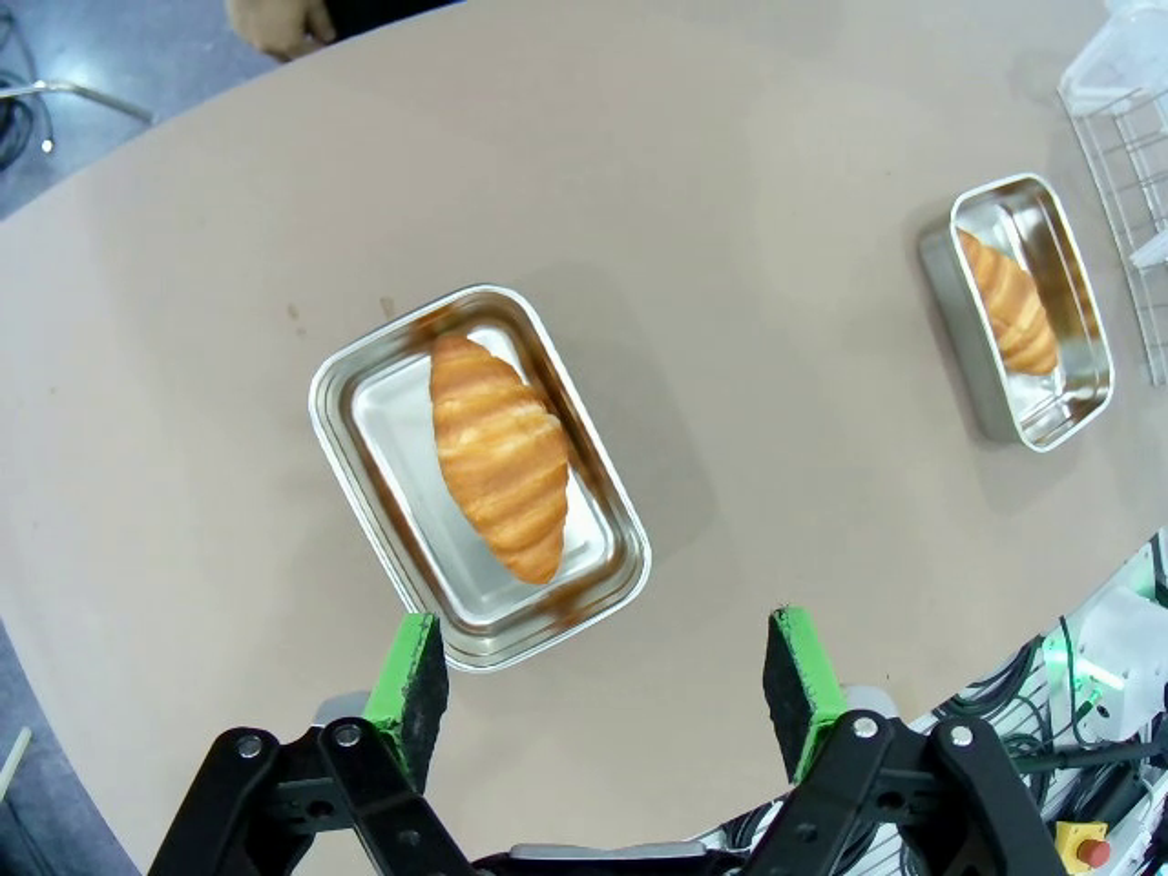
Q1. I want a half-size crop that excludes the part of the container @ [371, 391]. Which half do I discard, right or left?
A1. left

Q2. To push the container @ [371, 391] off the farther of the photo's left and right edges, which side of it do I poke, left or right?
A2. left

